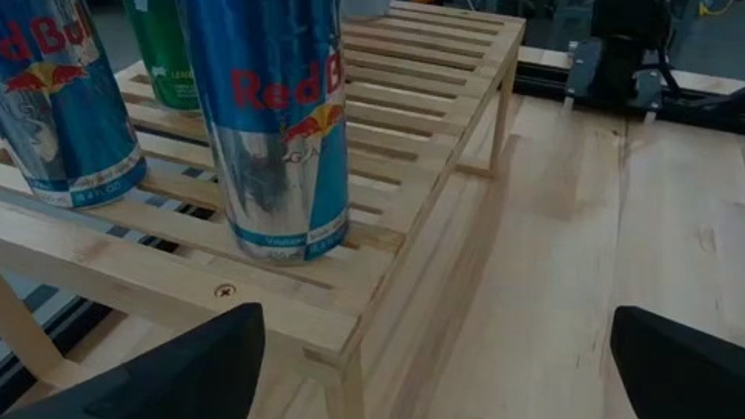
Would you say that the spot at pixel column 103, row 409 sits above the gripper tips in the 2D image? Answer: no
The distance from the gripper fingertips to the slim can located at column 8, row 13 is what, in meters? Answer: 0.196 meters
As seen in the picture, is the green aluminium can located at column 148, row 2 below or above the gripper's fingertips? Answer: above
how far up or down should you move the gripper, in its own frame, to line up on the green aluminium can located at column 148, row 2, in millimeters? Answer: up 87 millimeters
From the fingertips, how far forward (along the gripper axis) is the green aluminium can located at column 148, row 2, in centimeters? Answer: 18.2 centimeters
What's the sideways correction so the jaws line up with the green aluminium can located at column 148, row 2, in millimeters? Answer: left 142 millimeters
